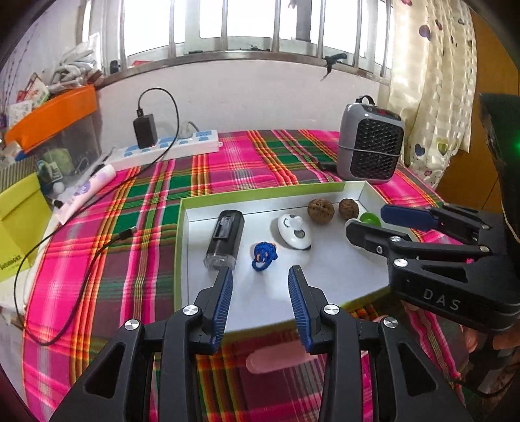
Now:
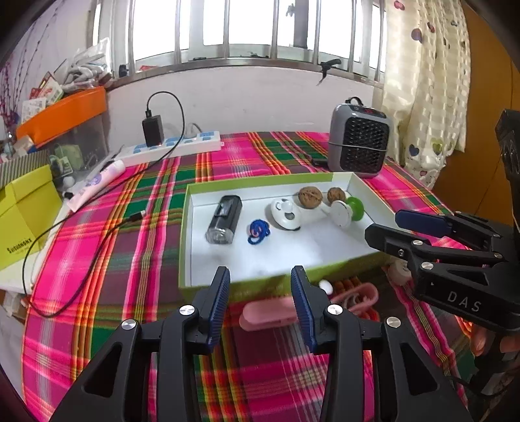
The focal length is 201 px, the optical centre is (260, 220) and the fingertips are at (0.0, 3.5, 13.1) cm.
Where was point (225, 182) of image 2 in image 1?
[223, 195]
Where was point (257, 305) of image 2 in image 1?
[266, 351]
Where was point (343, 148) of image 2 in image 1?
[355, 153]
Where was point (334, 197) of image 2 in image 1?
[347, 211]
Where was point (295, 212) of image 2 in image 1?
[305, 229]
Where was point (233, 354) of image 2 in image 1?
[240, 395]
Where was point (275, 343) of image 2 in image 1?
[285, 386]
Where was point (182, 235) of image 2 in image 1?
[177, 257]
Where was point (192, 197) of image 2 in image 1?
[187, 212]
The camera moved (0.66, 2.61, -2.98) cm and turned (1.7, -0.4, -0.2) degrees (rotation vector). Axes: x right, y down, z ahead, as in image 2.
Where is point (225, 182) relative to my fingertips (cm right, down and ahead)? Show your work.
In image 1: (223, 195)
Lens distortion: small
Corrected for the turn = (223, 195) rotated by (-1.7, 0.4, 0.2) degrees = (225, 201)
Parallax in y = 201 - 182 = 19 px
Pixels from centre = 201 - 220 = -19 px
Depth = (focal length · move down - pixels from centre · move ahead) / parallax = (201 · 2.61 - (-19) · (-2.98)) / 19 = (524.61 - 56.62) / 19 = 467.99 / 19 = 24.6 cm
Right of the camera ≈ -4.4 cm
Down from the camera ≈ -4.8 cm
Offset = (right, down, depth) - fingertips = (-4.4, -4.8, 24.6) - (0.0, 3.5, 13.1) = (-4.4, -8.3, 11.5) cm
Between the fingers? no
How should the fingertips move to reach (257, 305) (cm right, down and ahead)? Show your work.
In image 1: (266, 351)
Lens distortion: too large to triangulate
Depth ≈ 13.8 cm
Right of the camera ≈ -0.2 cm
Down from the camera ≈ 6.2 cm
Offset = (right, down, depth) - fingertips = (-0.2, 6.2, 13.8) - (0.0, 3.5, 13.1) = (-0.2, 2.7, 0.7) cm
Between the fingers? no
